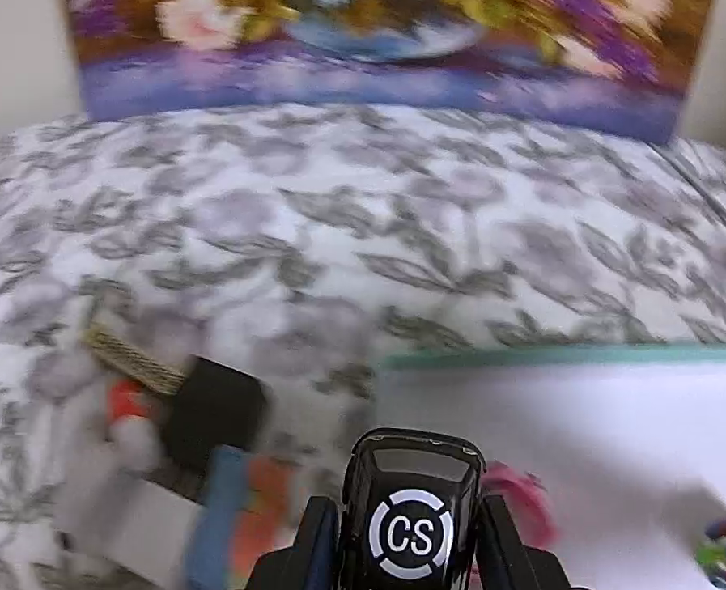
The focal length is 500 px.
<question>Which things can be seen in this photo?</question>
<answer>There is a floral cloth, a flower painting, a glossy black object between black gripper fingers, a white surface with a green edge, a pink object, and a cluster of small items including a black block.</answer>
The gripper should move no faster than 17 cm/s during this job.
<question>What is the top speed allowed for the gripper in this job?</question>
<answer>The gripper may move at up to 17 cm/s.</answer>
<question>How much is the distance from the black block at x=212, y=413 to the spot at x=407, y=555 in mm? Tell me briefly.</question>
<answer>Somewhere around 158 millimeters.</answer>
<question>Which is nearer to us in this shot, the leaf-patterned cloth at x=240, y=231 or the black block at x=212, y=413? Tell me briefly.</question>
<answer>Should be the black block.</answer>
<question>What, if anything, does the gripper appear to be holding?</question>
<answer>A glossy black object marked CS</answer>
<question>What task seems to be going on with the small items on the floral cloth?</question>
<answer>Picking up and moving small objects</answer>
